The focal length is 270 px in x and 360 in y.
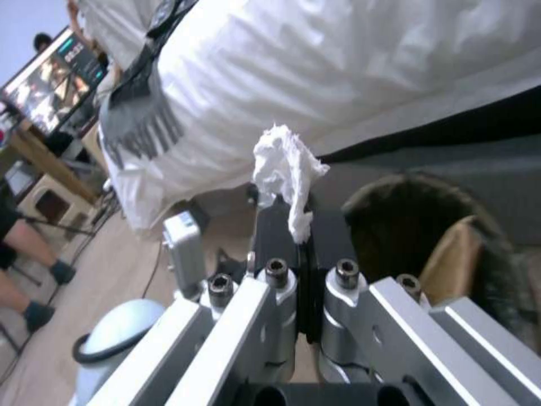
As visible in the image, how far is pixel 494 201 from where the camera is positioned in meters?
0.446

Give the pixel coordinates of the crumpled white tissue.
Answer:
[286,170]

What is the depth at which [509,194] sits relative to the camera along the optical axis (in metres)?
0.423

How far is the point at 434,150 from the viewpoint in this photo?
0.477 meters

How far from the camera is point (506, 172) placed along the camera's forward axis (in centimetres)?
40.2

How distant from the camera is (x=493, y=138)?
0.413 metres

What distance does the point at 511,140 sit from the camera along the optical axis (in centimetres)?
40.2
